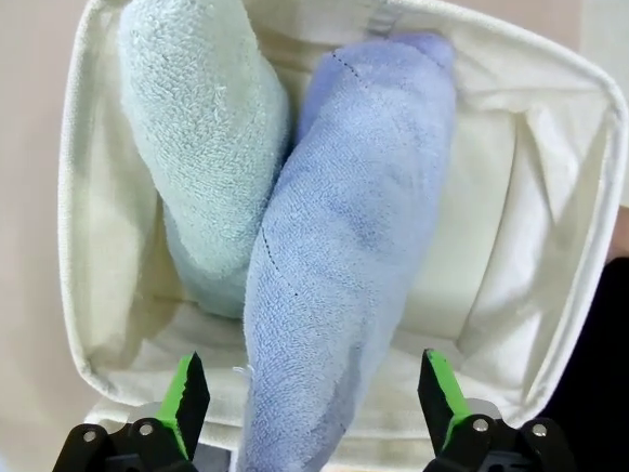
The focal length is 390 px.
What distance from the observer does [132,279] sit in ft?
0.65

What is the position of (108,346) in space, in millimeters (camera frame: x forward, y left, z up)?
(184, 109, -58)

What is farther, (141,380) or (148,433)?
(141,380)

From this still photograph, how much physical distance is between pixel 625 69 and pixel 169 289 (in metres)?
0.37

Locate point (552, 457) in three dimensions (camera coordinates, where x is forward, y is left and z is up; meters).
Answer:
(0.074, -0.059, -0.054)

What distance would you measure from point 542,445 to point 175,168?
0.15 m

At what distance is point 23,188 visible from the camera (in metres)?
0.25

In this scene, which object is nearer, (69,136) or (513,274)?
(69,136)

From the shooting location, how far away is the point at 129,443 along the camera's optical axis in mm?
81

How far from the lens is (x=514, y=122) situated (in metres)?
0.23

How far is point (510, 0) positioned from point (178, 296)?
0.31m

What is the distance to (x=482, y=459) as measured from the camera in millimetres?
80

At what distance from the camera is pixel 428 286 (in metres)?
0.27

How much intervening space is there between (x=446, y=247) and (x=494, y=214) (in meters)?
0.04

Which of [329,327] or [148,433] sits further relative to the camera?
[329,327]

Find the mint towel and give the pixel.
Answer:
[202,119]

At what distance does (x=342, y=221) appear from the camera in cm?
13.8

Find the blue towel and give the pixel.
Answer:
(343, 291)

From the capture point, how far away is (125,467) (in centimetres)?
7.8
